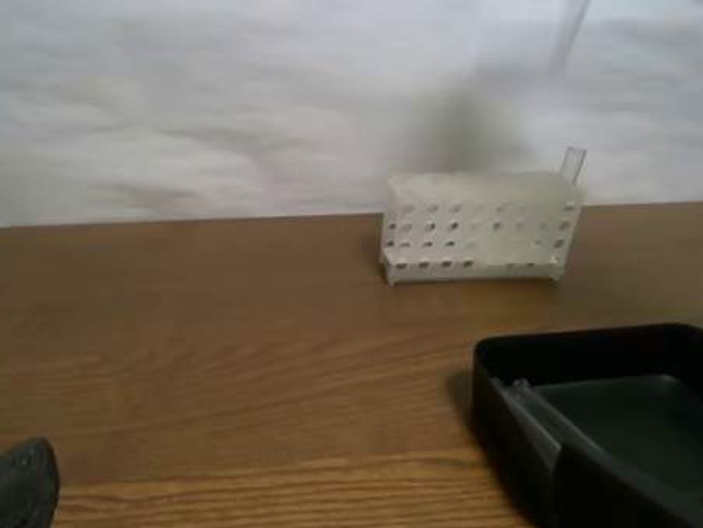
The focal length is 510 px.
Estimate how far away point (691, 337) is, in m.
0.365
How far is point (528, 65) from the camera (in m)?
0.583
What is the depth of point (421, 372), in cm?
38.7
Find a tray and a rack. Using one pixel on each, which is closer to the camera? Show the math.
Tray: at (648, 415), depth ≈ 34.7 cm
Rack: at (478, 227), depth ≈ 47.6 cm
Depths: 34.7 < 47.6
Closer: tray
